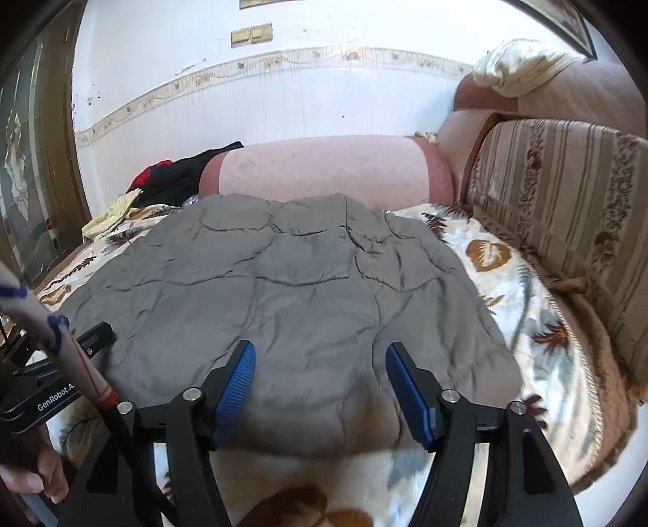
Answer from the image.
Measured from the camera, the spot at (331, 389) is 14.3 centimeters away.
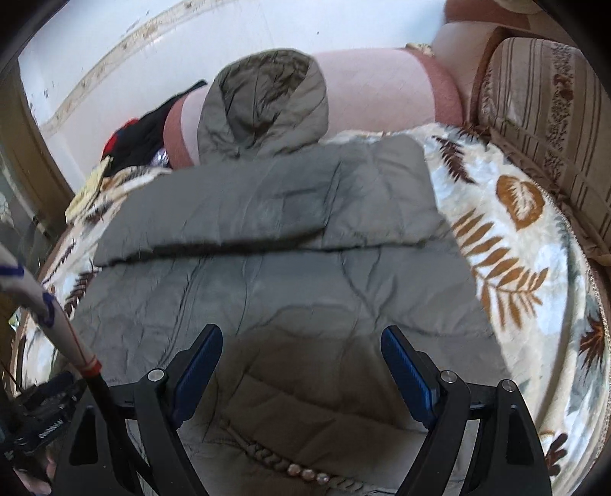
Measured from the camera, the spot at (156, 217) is 24.3 centimeters away.
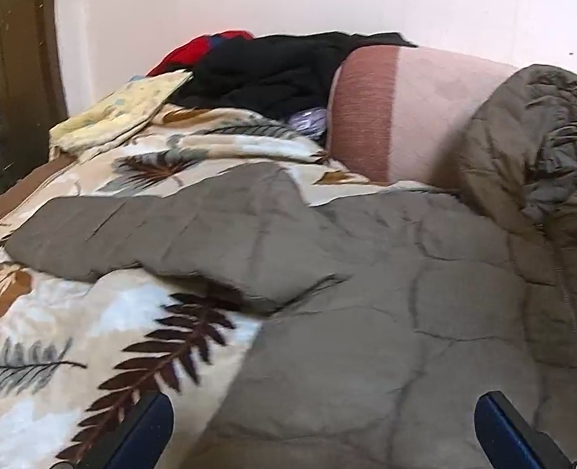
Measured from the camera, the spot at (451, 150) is 49.1 centimeters away.
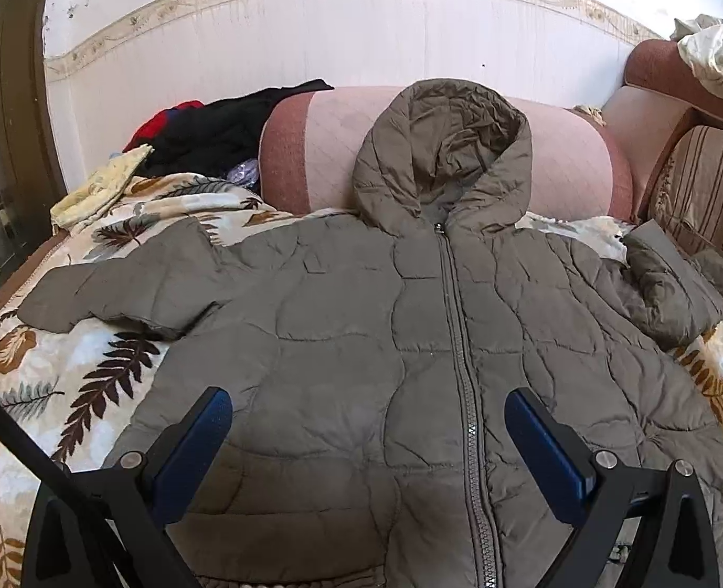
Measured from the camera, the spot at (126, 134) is 72.8 centimeters away.
